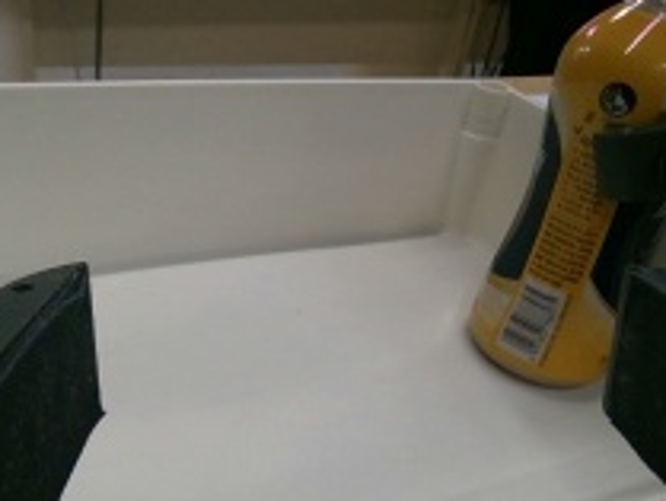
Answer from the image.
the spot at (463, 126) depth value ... 36.6 centimetres
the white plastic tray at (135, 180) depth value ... 29.6 centimetres
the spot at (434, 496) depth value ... 22.8 centimetres
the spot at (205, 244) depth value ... 32.3 centimetres
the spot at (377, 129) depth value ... 34.3 centimetres
